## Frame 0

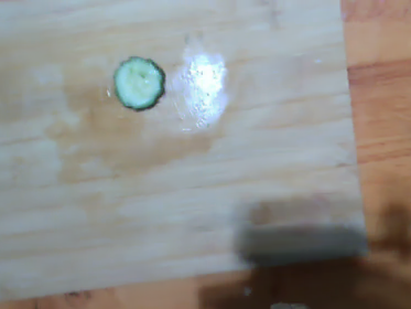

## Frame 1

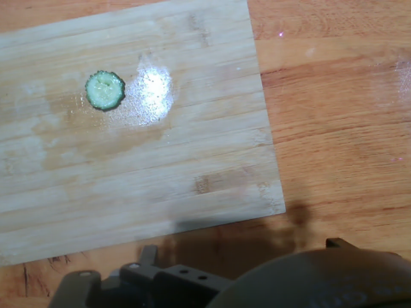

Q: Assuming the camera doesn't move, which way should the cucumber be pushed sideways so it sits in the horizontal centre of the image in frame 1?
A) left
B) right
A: B
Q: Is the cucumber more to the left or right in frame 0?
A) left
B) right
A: A
